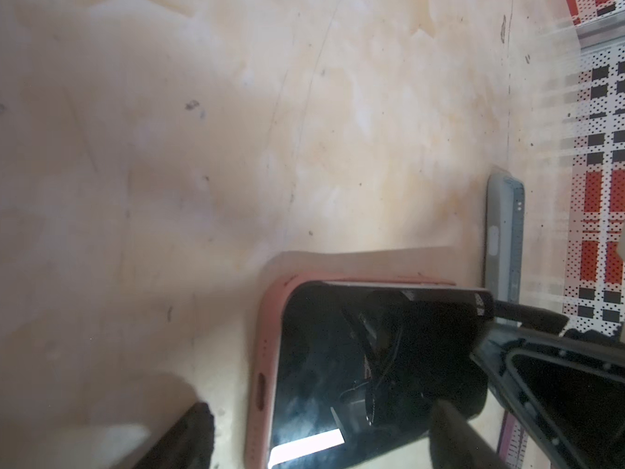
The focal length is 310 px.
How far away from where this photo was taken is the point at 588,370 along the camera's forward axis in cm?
12.6

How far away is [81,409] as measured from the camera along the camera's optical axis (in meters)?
0.076

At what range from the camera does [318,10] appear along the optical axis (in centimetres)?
12.3

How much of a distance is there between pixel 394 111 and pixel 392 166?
0.084 ft

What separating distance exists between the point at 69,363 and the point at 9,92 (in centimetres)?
5.7

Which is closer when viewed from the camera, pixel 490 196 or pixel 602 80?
pixel 490 196

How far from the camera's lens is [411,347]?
14.2 centimetres

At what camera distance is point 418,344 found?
0.144 m

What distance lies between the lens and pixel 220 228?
9.9 centimetres

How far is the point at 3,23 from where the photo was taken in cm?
6.6

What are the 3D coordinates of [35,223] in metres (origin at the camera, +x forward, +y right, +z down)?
(0.070, -0.061, -0.002)

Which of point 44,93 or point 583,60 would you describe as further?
point 583,60

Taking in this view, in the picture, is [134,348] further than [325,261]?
No

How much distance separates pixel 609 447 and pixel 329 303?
5.04 inches

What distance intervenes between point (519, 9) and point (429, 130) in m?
0.212

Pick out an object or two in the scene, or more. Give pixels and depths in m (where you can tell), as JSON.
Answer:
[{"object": "pink phone case", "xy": [263, 353], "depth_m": 0.106}, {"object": "blue-grey phone", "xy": [504, 237]}]

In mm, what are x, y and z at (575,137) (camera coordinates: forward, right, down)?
(559, 477, -163)

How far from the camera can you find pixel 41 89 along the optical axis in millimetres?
70
